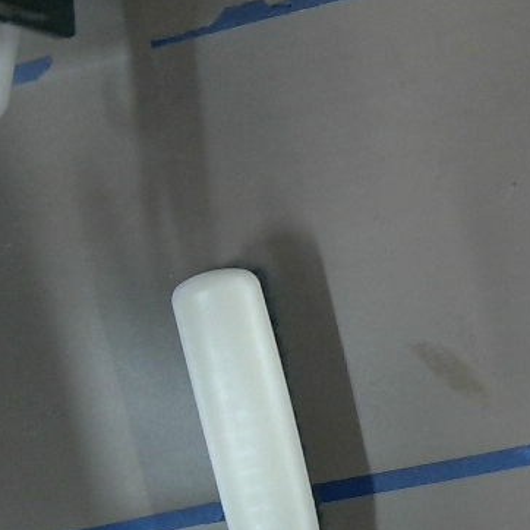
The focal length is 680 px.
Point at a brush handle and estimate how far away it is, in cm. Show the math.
Pixel: (230, 353)
Edges: (218, 486), (304, 465)
Apparent size = √((304 − 218)² + (486 − 465)²) = 89 px
Real size ≈ 3.7 cm
Depth = focal length × real size ÷ apparent size = 680 × 3.7 ÷ 89 = 28.3 cm
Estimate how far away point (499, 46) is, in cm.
32.0
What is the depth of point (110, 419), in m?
0.344
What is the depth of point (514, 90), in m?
0.321
